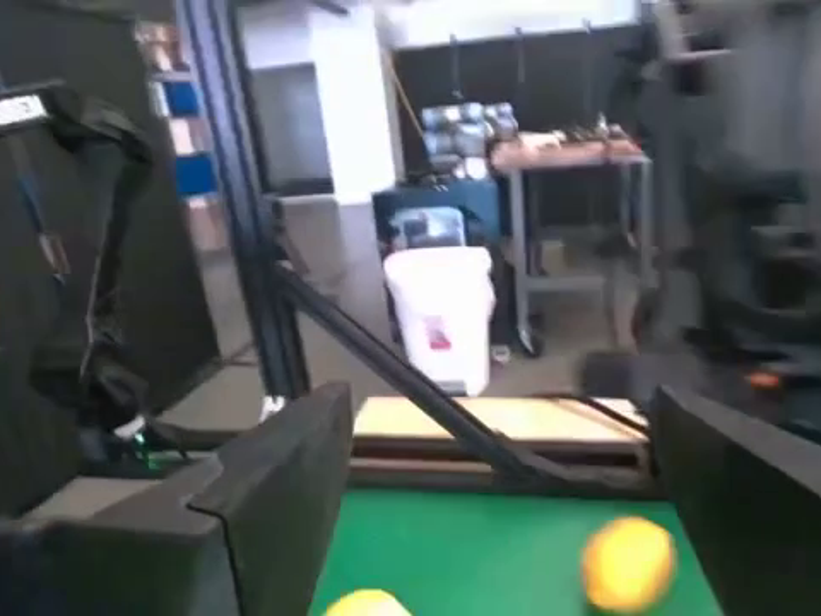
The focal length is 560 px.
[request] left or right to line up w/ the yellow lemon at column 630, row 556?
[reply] Hmm, right.
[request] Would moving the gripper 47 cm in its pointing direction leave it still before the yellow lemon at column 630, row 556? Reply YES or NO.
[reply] NO.
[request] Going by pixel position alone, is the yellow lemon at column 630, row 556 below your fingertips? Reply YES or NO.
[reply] YES.
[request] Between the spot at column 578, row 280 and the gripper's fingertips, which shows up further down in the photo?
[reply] The gripper's fingertips are further down in the photo.
